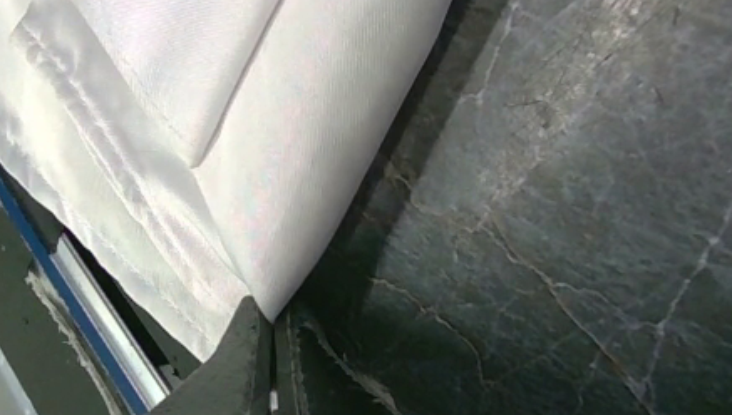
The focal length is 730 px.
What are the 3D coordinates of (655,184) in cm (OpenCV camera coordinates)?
(3.8, -0.3, 10.0)

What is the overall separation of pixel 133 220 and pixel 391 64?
0.265 ft

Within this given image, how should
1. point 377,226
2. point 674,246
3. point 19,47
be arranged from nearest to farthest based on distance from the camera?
1. point 674,246
2. point 377,226
3. point 19,47

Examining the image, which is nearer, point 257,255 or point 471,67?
point 471,67

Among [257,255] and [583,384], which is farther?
[257,255]

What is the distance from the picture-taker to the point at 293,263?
13.5 cm

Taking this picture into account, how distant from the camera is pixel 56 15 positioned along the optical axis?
0.563 ft

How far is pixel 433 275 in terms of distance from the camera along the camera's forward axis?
12.5 cm

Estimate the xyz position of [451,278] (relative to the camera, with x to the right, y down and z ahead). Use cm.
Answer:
(1.4, 1.2, 12.2)

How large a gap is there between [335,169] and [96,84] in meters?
0.073

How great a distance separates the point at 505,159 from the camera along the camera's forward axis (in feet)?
0.370

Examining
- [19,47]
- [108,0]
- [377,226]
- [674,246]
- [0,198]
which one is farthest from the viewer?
[0,198]

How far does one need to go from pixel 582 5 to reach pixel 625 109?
0.015m

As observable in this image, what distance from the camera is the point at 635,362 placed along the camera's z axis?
10.6cm

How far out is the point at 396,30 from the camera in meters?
0.117

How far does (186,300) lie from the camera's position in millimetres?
162

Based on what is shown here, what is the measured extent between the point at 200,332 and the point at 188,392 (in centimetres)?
7.2

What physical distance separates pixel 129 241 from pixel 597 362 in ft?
0.366

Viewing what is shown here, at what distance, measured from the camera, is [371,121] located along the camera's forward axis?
12.4 centimetres

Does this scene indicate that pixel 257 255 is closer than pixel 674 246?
No

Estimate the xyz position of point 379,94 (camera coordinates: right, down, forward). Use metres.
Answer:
(0.002, -0.019, 0.121)

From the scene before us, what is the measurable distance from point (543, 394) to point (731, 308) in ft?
0.102

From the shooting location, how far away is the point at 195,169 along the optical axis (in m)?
0.146
